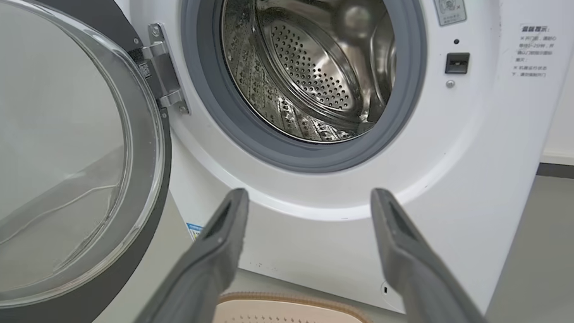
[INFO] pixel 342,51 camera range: 76.5 centimeters.
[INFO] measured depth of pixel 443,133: 37.6 centimeters.
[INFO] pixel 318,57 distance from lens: 79.2 centimeters.
